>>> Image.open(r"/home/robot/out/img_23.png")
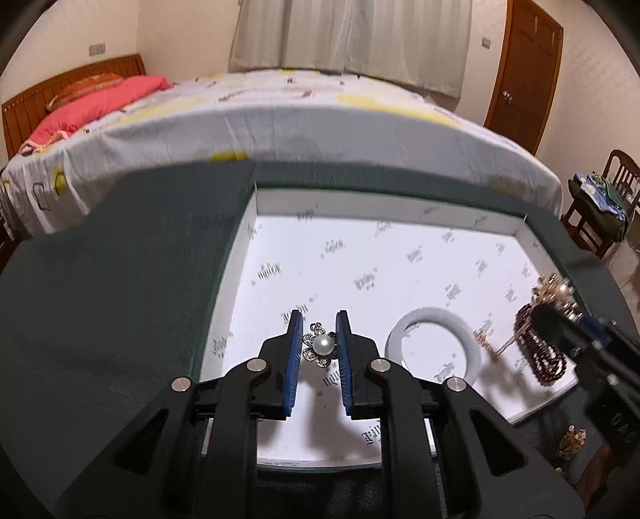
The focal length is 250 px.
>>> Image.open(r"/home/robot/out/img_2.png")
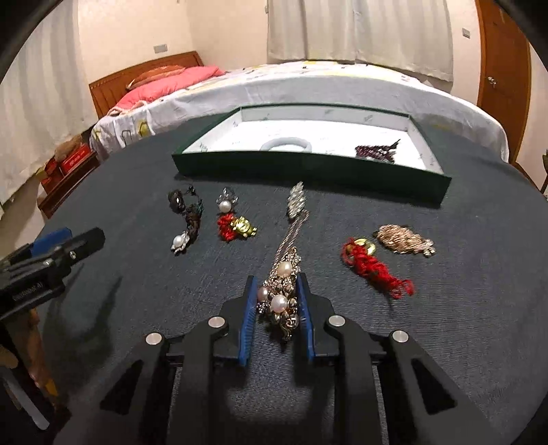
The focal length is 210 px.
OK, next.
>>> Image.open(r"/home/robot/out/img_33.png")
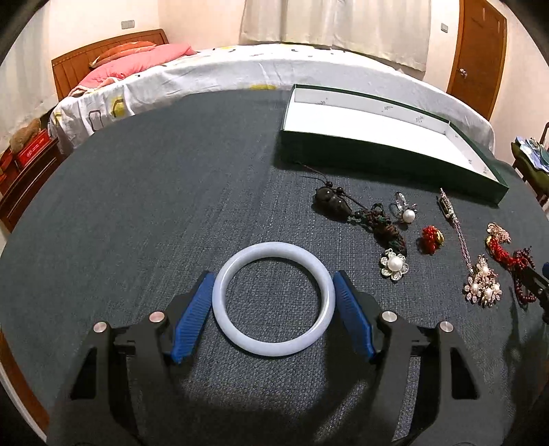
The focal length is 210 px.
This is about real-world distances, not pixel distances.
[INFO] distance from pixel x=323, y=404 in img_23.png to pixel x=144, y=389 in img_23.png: 0.11 m
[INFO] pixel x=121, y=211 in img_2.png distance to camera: 0.24 m
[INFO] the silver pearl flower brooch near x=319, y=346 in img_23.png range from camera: 0.13 m
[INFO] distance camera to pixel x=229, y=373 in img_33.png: 0.09 m
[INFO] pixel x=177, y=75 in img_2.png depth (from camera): 1.08 m
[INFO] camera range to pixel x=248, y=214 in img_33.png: 0.16 m
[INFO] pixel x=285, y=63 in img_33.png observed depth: 0.45 m
